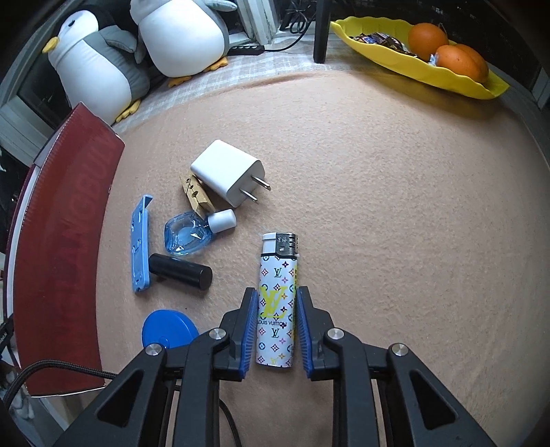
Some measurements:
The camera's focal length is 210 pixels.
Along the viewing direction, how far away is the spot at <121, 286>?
146 mm
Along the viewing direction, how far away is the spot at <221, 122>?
186 mm
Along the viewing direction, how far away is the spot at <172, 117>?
207 mm
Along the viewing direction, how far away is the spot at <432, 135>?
148 mm
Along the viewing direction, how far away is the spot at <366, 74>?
188 mm
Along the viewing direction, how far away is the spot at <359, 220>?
135 mm
